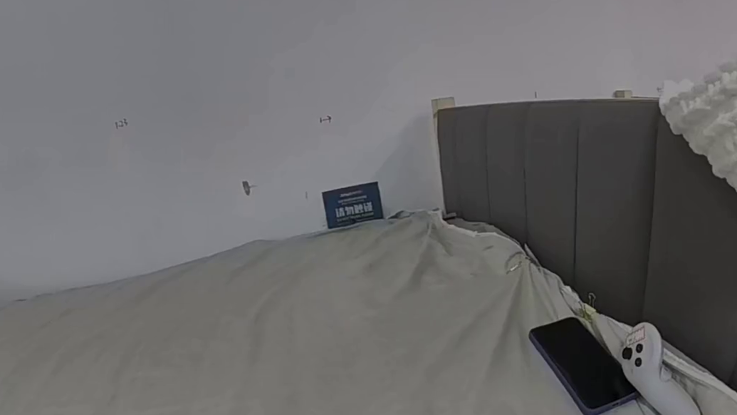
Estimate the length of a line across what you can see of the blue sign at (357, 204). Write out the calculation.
Real size ≈ 17.4 cm
Opposite edges: (326, 210), (380, 200)
Size in pixels = √((380 − 326)² + (210 − 200)²) = 55 px
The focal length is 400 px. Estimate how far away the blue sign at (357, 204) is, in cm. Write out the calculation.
Depth = focal length × real size / size in pixels = 400 × 17.4 / 55 = 126.5 cm
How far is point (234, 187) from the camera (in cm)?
118.7
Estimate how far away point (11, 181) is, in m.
1.09
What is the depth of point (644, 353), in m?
0.33
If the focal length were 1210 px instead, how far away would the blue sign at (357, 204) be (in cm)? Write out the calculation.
Depth = focal length × real size / size in pixels = 1210 × 17.4 / 55 = 382.8 cm
